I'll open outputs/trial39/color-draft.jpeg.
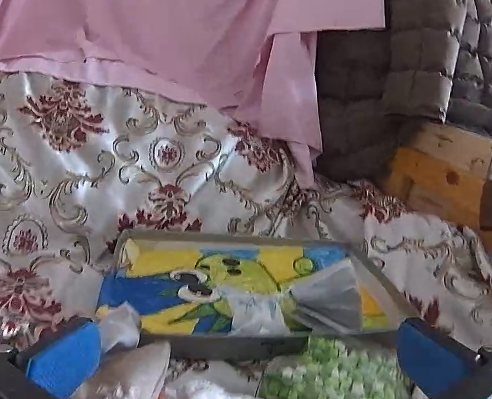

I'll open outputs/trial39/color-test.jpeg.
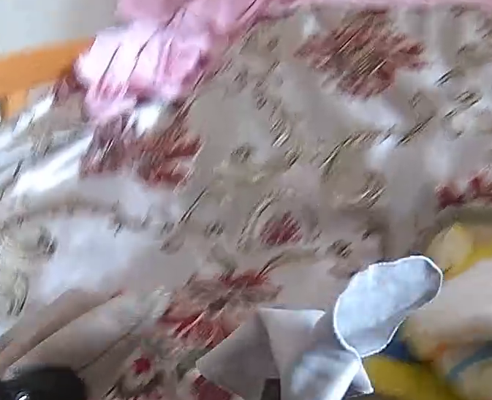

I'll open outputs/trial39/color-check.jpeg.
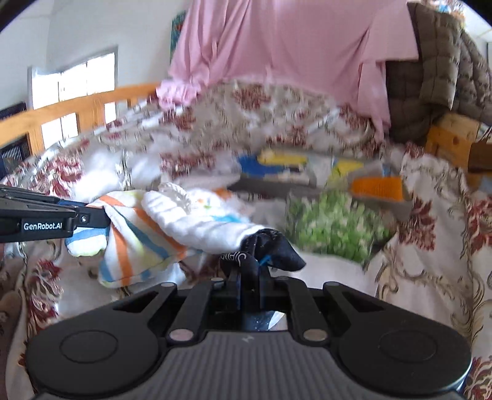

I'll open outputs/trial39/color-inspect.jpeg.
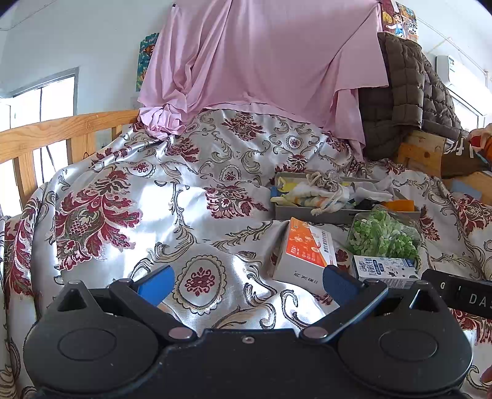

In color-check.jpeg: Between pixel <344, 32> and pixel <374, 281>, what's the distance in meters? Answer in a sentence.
Measured in 3D, the distance from pixel <344, 32> to pixel <374, 281> is 1.184 m.
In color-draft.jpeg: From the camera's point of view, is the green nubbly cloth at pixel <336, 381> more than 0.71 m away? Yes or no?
no
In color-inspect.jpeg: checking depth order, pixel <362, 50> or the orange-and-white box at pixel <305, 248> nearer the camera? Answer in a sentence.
Of pixel <362, 50> and the orange-and-white box at pixel <305, 248>, the camera is closer to the orange-and-white box at pixel <305, 248>.
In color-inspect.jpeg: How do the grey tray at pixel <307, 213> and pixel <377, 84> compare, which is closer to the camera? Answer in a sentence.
Looking at the grey tray at pixel <307, 213> and pixel <377, 84>, what sits nearer the lens is the grey tray at pixel <307, 213>.
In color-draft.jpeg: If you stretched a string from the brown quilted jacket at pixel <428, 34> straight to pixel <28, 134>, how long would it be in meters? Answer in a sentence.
The real-world distance between the brown quilted jacket at pixel <428, 34> and pixel <28, 134> is approximately 0.767 m.
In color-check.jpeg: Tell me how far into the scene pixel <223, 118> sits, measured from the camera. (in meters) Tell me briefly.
Pixel <223, 118> is at a depth of 0.682 m.
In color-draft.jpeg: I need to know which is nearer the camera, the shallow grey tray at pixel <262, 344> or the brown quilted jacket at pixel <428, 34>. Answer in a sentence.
Of the shallow grey tray at pixel <262, 344> and the brown quilted jacket at pixel <428, 34>, the shallower in depth is the shallow grey tray.
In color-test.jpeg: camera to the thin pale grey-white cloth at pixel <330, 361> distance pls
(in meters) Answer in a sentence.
The thin pale grey-white cloth at pixel <330, 361> appears at a camera distance of 0.111 m.
